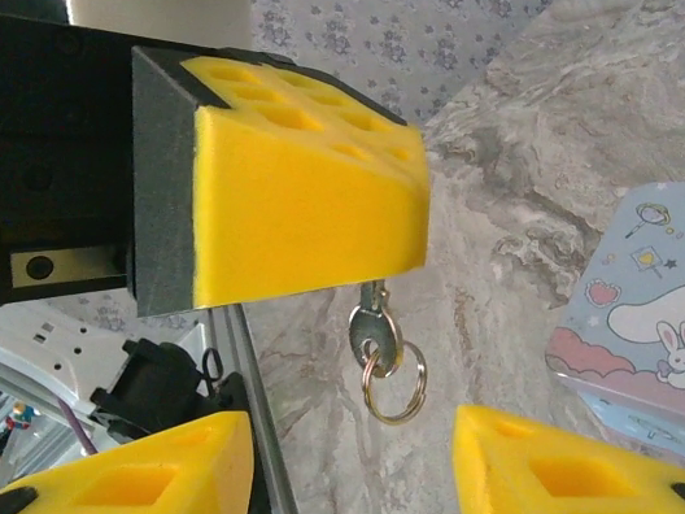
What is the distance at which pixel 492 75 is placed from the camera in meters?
0.68

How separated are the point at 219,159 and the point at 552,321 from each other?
340mm

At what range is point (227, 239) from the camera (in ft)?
0.27

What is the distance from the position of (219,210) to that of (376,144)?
30 mm

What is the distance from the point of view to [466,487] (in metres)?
0.09

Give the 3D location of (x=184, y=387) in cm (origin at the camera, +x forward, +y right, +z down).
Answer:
(45.8, -14.1, 11.7)

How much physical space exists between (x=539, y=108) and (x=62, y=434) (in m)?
0.86

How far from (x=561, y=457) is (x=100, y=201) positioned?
11.3 centimetres

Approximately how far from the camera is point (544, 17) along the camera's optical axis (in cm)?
68.5

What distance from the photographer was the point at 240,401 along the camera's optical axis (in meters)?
0.54

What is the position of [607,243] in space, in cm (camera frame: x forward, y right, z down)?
(28.1, 14.9, -0.8)

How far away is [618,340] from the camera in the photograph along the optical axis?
0.793ft

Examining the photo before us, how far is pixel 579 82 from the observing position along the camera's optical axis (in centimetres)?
53.4

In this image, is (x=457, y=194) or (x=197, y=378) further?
(x=457, y=194)

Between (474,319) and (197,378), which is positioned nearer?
(474,319)

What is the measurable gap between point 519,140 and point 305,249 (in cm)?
50.9

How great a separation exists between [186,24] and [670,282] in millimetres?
240

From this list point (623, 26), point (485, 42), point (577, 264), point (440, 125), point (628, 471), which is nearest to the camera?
point (628, 471)

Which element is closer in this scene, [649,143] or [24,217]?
[24,217]

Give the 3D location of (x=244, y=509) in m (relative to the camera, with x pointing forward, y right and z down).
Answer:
(0.092, -0.018, 0.045)

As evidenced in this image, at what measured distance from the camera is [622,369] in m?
0.23

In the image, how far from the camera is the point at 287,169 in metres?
0.08

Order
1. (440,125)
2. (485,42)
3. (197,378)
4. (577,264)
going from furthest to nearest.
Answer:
1. (485,42)
2. (440,125)
3. (197,378)
4. (577,264)
